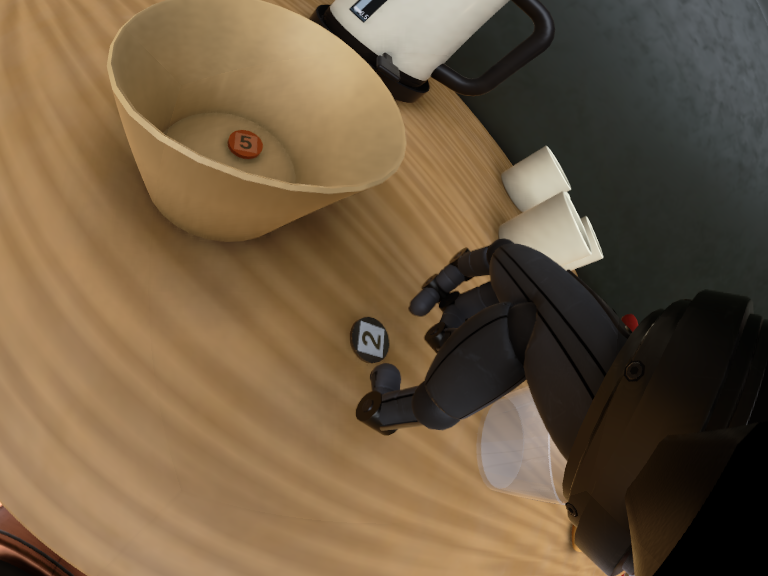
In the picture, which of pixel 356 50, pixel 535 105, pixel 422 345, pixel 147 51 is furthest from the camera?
pixel 535 105

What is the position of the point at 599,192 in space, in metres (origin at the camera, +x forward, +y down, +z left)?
(0.507, -0.206, -0.464)

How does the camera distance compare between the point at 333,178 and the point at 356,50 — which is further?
the point at 356,50

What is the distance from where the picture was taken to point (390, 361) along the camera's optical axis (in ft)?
0.551

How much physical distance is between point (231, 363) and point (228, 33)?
0.534 ft

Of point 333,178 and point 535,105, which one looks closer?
point 333,178

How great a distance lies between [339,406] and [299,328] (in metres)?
0.043

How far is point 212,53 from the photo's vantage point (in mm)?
103

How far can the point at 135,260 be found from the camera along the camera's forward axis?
0.309 feet

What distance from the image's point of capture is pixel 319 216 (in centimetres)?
16.9

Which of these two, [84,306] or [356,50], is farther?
[356,50]

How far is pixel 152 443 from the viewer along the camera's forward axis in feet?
0.254

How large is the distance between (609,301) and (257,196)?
886 millimetres

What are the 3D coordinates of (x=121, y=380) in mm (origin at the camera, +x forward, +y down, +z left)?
(78, 34, 98)

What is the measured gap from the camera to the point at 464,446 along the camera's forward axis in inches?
7.26

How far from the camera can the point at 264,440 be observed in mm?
108

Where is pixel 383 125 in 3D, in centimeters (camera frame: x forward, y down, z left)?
(13.2, -8.0, 0.0)

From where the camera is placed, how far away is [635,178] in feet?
1.458

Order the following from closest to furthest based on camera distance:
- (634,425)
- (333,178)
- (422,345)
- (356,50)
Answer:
1. (634,425)
2. (333,178)
3. (422,345)
4. (356,50)

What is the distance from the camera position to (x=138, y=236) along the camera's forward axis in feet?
0.319

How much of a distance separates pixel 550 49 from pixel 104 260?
657mm

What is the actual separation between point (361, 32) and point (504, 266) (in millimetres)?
286

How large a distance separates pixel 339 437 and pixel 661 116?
0.721 meters
